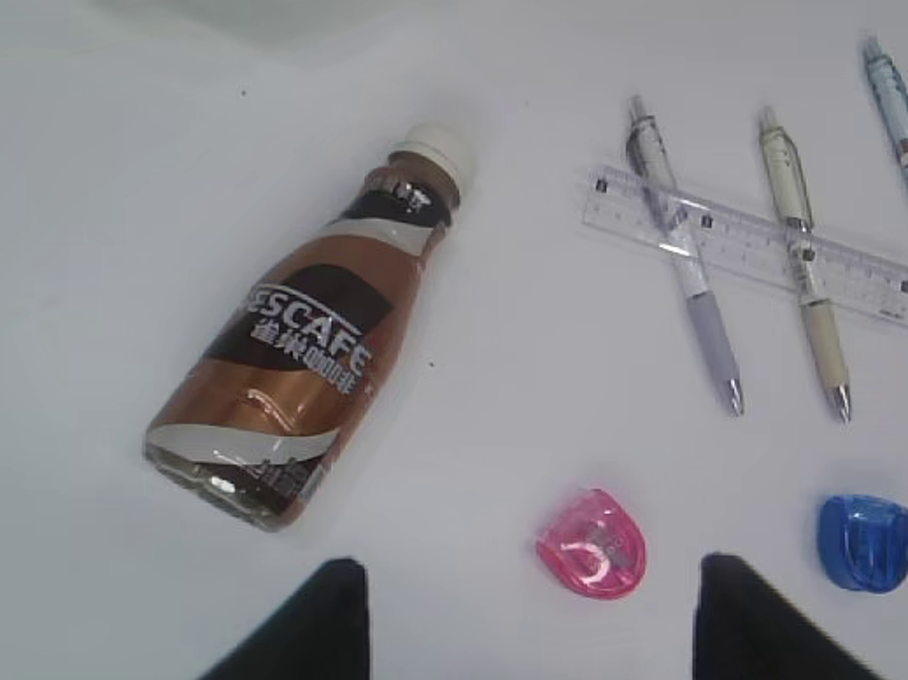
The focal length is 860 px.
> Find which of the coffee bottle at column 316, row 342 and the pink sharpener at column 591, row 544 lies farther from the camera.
the pink sharpener
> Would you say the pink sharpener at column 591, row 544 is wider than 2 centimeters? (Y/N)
Y
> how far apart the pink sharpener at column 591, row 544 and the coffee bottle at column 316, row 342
roughly 135 millimeters
